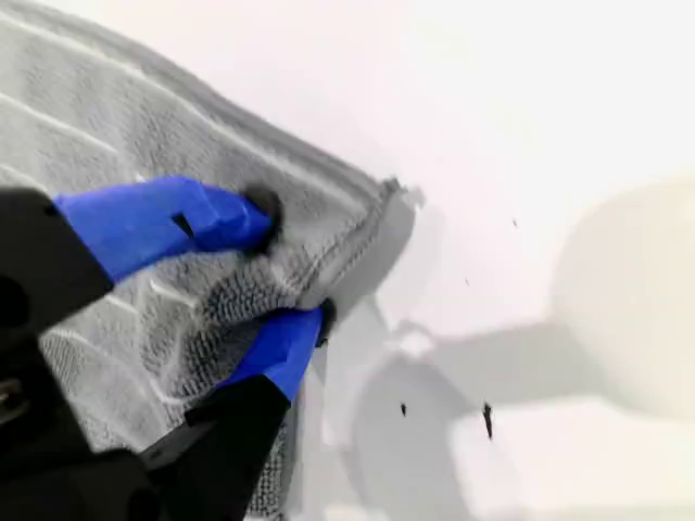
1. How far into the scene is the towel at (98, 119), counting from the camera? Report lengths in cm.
13.8
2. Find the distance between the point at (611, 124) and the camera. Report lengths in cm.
8.9
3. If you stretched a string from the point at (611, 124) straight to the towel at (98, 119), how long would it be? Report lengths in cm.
12.8
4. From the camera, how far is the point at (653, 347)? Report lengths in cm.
9.8
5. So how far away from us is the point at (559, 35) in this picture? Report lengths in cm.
8.8
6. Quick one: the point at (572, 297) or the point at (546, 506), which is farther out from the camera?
point at (546, 506)
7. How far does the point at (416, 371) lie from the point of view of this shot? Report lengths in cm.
12.6
